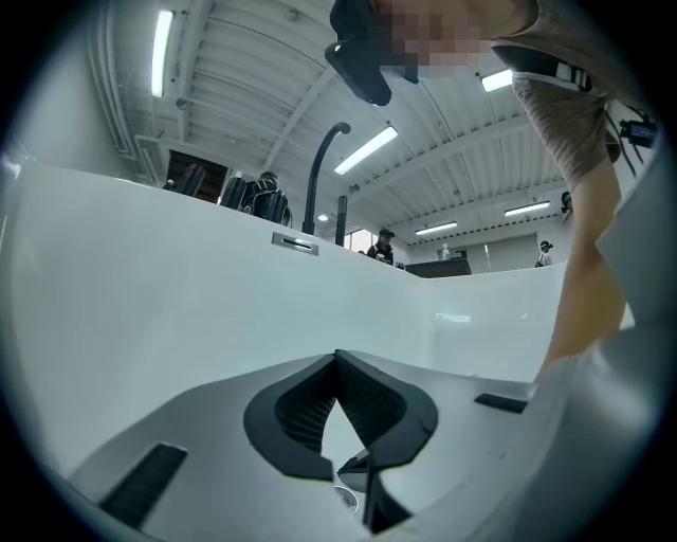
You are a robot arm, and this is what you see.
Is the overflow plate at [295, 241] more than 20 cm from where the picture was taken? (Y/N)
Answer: Y
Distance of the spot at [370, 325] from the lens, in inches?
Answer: 17.2
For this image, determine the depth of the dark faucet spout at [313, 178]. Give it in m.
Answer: 0.432
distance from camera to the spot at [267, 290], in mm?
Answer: 280
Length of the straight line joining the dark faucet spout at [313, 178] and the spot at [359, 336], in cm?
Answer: 46.6
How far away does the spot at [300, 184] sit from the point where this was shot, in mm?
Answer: 3195
